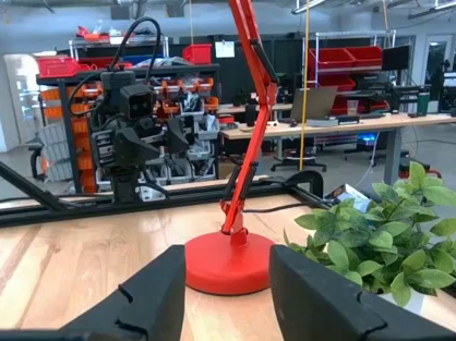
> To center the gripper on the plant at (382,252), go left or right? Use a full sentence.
Aligning the TCP with the plant at (382,252) requires a shift to the right.
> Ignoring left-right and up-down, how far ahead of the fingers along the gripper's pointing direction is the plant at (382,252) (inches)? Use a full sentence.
Looking down the gripper's axis, the fingertips are behind the plant at (382,252) by 6.0 in.
